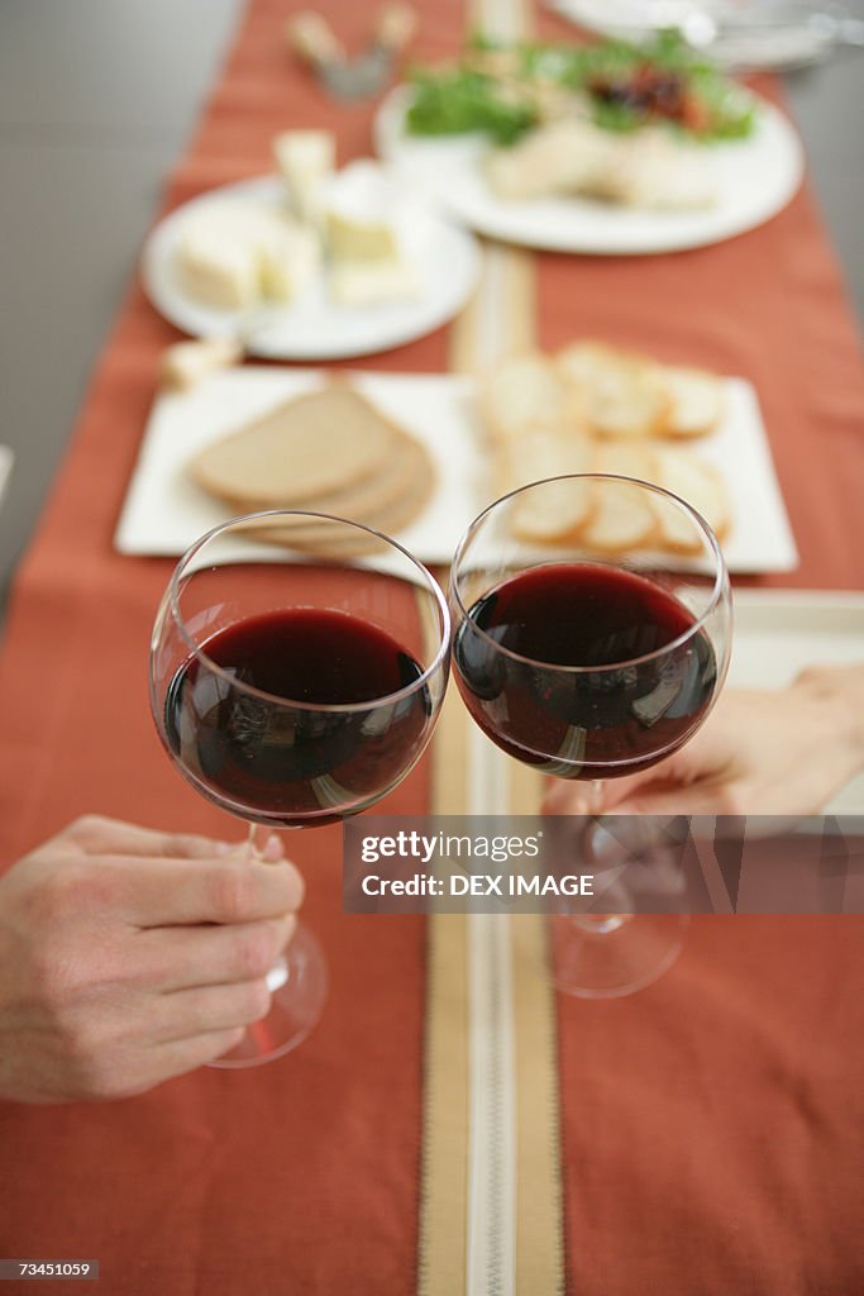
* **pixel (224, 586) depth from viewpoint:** 0.650 m.
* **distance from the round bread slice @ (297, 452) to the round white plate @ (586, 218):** 0.297 m.
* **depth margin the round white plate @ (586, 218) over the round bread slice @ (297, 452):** 0.184 m.
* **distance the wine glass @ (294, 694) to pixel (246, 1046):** 0.154 m.
